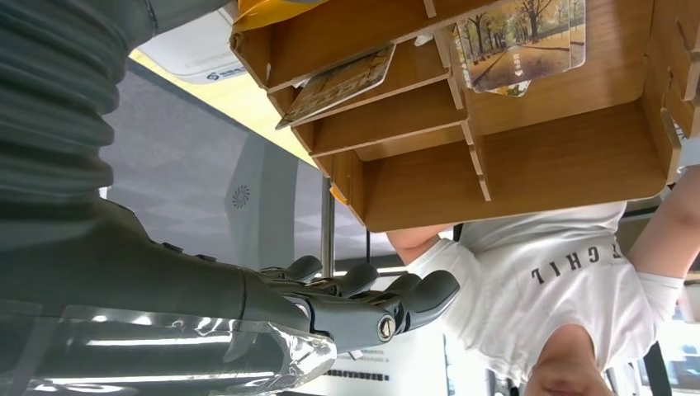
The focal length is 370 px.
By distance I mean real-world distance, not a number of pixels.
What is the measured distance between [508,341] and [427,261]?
24.7 cm

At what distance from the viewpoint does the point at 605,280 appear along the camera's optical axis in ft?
2.48

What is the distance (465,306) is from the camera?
76.4 cm

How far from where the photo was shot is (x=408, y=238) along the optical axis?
0.70 m

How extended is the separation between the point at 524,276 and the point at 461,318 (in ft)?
0.52

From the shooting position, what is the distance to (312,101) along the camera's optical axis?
0.553ft

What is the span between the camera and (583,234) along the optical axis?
2.530 feet

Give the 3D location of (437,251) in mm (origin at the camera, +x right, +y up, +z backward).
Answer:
(171, -110, -738)

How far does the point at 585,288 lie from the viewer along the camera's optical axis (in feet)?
2.47

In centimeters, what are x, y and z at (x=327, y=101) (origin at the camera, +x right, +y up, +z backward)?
(-1.0, 4.0, -15.4)

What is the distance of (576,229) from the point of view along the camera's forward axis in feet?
2.52

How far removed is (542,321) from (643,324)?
0.683ft

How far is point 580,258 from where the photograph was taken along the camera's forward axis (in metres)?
0.76

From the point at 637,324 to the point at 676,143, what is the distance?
0.76m

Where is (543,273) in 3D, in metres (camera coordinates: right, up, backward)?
(0.399, -0.160, -0.762)

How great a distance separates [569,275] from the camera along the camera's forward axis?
0.76 m
